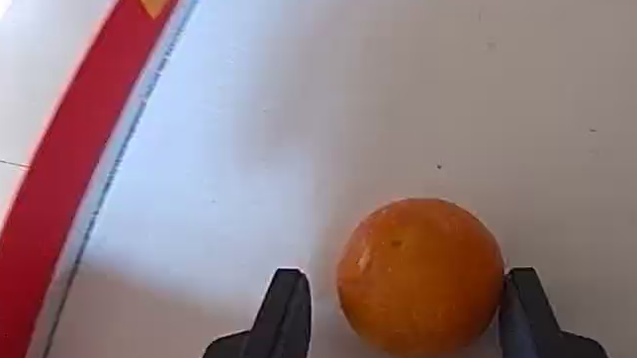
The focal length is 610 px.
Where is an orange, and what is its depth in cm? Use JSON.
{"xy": [420, 266], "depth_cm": 10.5}
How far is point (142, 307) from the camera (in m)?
0.134
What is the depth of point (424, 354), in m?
0.107
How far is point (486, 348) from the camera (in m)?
0.123
